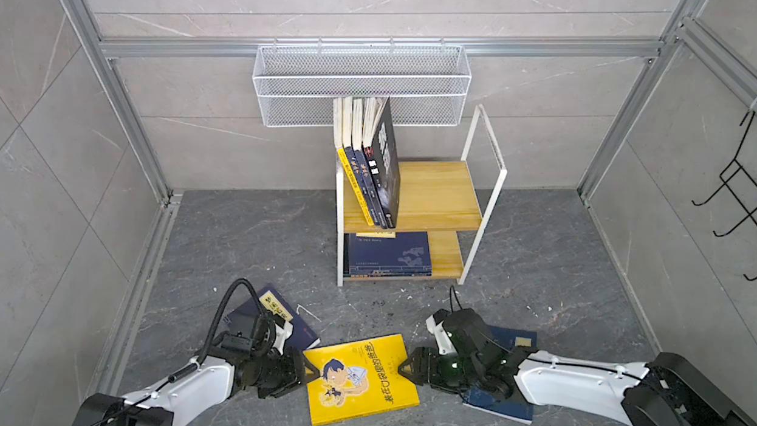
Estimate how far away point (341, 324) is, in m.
0.976
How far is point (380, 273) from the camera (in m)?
0.998
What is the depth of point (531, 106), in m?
1.073
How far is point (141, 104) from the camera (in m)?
1.072
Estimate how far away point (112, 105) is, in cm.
101.9
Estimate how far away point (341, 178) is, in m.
0.767
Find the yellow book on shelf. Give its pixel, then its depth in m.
(338, 106), 0.802 m
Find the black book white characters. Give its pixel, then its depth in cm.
(380, 151), 80.2 cm
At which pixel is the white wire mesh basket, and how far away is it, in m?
(437, 81), 0.925 m
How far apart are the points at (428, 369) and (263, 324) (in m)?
0.299
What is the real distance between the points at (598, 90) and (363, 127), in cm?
63.8
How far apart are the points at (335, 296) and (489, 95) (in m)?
0.596
